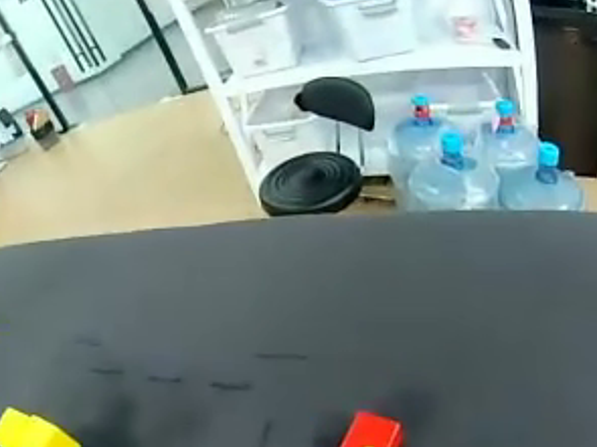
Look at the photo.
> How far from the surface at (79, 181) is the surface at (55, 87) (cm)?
About 148.5 centimetres.
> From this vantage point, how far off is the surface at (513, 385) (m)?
Roughly 0.266 metres from the viewpoint.
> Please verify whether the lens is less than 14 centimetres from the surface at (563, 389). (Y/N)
N
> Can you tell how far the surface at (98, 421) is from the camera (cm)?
31.7 centimetres.
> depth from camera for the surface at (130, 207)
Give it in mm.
Somewhere near 2185 millimetres.
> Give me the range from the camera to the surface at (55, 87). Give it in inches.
136.2 inches from the camera.
